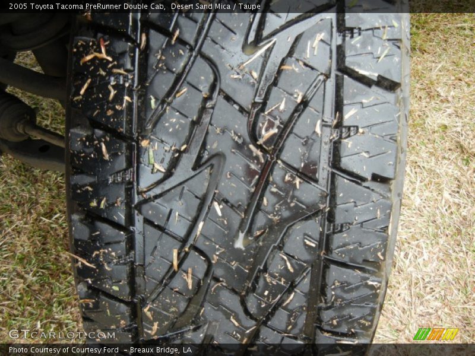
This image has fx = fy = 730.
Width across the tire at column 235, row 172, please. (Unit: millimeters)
293 mm wide.

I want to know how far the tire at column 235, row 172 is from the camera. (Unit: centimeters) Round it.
Looks like 52 cm.

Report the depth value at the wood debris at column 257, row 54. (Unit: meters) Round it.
0.51 m from the camera.

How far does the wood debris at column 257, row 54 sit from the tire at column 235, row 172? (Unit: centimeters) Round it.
Estimated: 9 cm.

